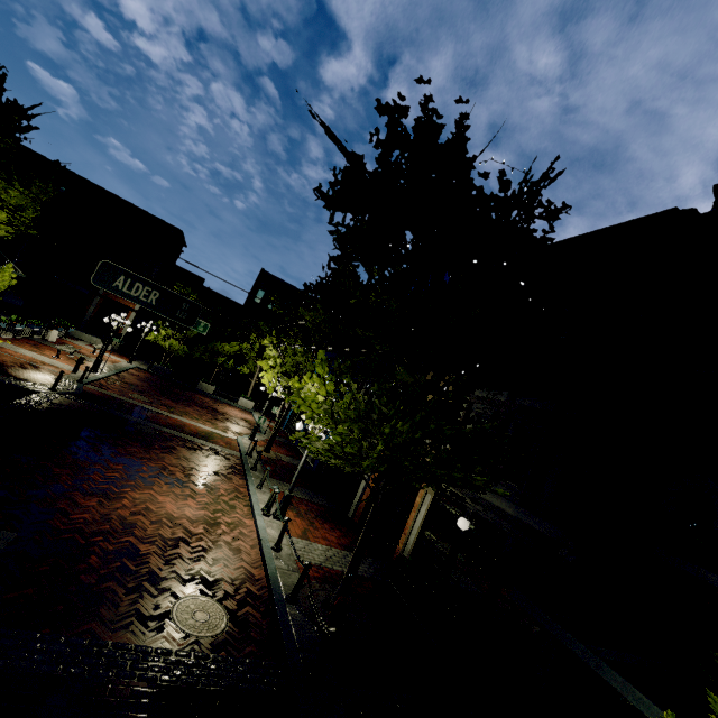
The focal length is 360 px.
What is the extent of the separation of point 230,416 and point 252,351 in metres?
7.39

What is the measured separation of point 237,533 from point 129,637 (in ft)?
14.7

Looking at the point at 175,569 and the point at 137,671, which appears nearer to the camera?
the point at 137,671

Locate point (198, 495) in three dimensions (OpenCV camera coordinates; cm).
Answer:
(-495, 419, 1104)

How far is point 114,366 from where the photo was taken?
24516 millimetres

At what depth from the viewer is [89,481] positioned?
9086 millimetres

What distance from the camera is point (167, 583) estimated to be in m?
6.79

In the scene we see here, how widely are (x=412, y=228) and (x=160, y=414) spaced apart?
54.0 ft

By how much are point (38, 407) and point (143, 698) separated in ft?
37.9

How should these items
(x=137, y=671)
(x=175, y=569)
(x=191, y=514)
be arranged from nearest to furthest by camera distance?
(x=137, y=671), (x=175, y=569), (x=191, y=514)

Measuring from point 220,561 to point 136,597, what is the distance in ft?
7.29

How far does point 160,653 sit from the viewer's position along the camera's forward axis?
17.5 feet

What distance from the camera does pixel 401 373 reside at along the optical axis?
5.86 m

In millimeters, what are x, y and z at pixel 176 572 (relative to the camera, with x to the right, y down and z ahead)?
(-3660, 4290, 7207)

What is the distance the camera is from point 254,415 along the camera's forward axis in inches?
1170

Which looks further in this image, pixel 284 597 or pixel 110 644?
pixel 284 597

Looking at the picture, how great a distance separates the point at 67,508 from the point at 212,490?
14.9ft

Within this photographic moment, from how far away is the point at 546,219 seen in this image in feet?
26.6

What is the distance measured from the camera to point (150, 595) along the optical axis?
6344 millimetres

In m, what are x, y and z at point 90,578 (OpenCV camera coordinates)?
(-4.58, 3.74, 6.12)

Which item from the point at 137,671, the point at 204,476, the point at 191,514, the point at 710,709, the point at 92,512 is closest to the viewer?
the point at 137,671

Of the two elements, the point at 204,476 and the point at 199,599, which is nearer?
the point at 199,599

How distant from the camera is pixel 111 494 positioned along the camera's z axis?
8984mm
